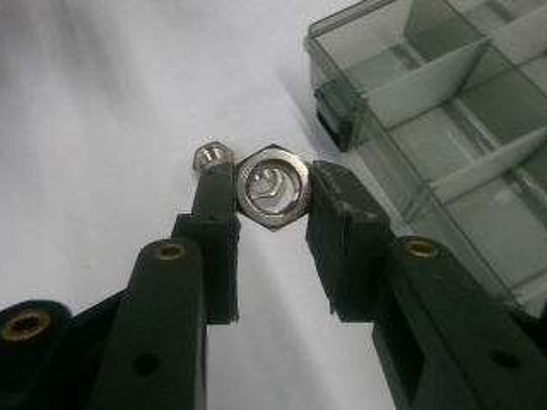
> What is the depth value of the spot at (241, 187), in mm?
Approximately 97 mm.
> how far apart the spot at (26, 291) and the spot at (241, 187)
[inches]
About 6.3 in, straight-line.
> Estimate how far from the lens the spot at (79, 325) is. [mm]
The spot at (79, 325) sits about 62 mm away.
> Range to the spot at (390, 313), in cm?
It's roughly 7.5 cm from the lens.
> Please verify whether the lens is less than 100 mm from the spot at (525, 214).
no
